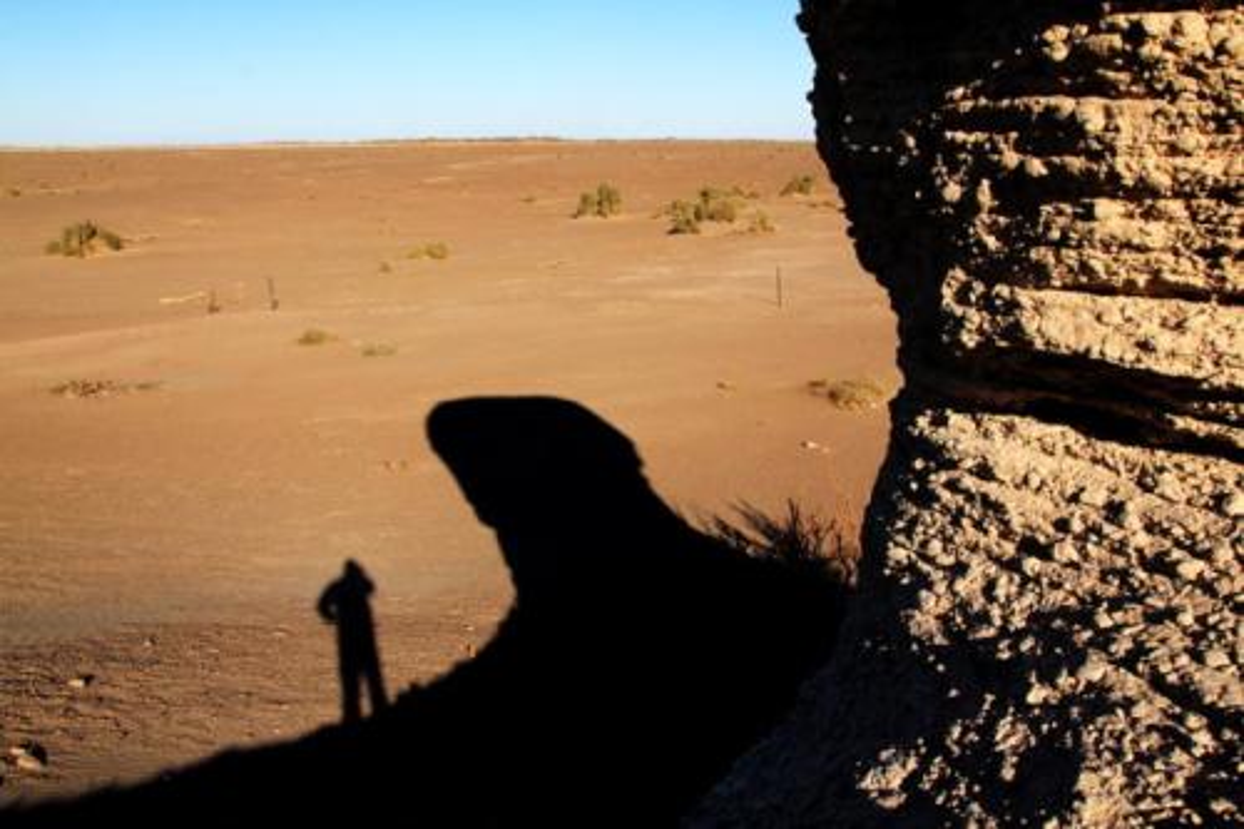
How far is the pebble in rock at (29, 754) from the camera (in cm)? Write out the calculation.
Endpoints: (4, 756), (48, 756)
True size: about 22.3 cm
Apparent size = 48 - 4 = 44 px
Focal length: about 1190 px
Depth = focal length * true size / apparent size = 1190 * 22.3 / 44 = 603.1 cm
